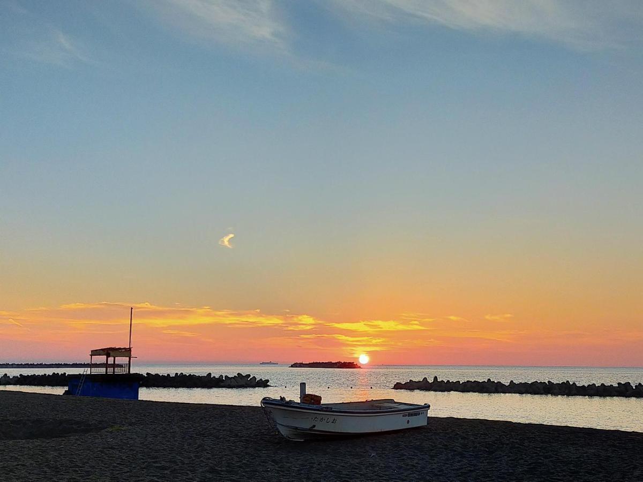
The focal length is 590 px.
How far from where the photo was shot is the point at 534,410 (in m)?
51.2

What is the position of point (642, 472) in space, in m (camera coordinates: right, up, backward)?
(8.22, -5.93, -15.20)

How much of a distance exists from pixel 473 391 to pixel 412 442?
201 ft

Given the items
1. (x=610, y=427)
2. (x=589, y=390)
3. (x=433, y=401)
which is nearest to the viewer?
(x=610, y=427)

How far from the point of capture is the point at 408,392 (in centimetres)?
7938

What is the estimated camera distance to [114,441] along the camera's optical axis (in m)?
19.6

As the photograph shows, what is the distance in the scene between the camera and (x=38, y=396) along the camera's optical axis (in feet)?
126

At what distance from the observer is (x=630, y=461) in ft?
54.0

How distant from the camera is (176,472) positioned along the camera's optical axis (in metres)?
14.9

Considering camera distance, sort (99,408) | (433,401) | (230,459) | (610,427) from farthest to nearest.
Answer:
(433,401) → (610,427) → (99,408) → (230,459)

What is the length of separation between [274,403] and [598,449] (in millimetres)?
10268

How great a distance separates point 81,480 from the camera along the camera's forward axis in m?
13.5

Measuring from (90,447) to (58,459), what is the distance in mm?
2249

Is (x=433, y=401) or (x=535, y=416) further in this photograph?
(x=433, y=401)

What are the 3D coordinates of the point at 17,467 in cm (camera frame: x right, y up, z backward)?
(-762, -567, -1484)

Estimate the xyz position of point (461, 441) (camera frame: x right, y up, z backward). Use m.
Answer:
(4.74, -6.81, -20.12)

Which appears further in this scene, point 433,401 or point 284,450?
point 433,401

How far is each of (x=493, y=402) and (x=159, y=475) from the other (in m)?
51.5

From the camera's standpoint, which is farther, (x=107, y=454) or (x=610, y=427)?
(x=610, y=427)

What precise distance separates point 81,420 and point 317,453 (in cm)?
1206

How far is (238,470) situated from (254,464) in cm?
96

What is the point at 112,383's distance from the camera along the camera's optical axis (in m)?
45.4

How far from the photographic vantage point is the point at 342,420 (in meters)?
20.4
